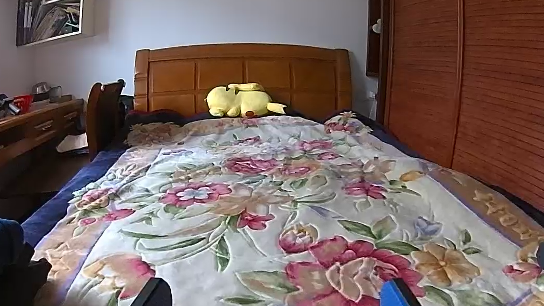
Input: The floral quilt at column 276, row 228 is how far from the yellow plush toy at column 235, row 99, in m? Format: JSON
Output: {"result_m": 1.19}
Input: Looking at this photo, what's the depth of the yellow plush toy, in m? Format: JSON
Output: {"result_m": 1.70}
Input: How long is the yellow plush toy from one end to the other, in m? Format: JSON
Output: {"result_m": 0.36}
